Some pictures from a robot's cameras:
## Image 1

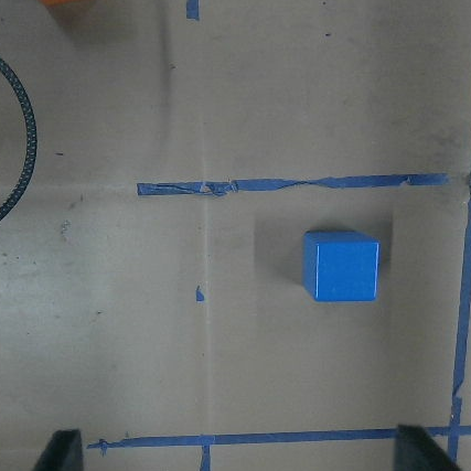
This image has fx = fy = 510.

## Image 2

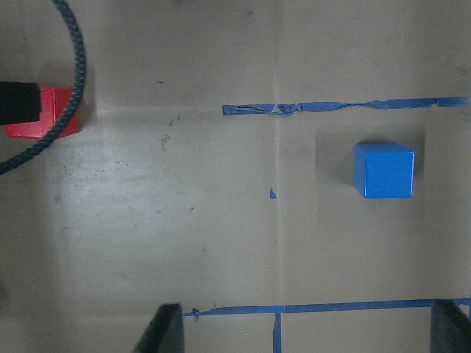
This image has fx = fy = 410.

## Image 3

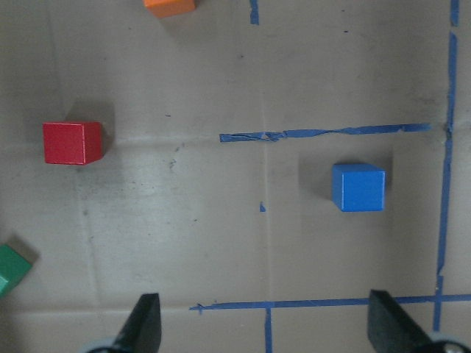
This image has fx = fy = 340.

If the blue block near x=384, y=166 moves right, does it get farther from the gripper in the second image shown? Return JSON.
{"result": true}
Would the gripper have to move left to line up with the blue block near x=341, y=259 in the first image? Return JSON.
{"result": false}
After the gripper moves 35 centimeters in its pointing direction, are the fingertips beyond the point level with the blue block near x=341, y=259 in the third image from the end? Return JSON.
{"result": true}
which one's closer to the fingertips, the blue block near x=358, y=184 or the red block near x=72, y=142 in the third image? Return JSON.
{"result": "blue block"}
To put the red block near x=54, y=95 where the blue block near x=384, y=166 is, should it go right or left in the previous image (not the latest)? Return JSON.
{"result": "right"}
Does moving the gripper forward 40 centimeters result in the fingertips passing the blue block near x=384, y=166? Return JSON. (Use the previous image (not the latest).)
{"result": true}
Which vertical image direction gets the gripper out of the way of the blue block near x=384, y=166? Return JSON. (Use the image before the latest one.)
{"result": "down"}
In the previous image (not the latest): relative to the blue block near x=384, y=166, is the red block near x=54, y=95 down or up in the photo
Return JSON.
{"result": "up"}
